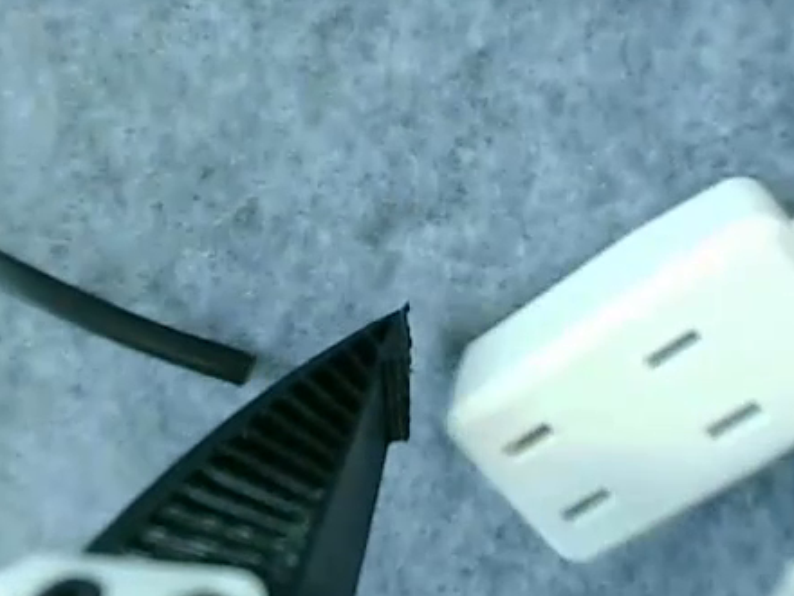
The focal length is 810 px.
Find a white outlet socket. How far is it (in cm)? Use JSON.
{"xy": [670, 369], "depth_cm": 9.6}
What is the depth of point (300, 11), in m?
0.107
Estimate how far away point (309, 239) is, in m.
0.121
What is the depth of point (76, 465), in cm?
15.6
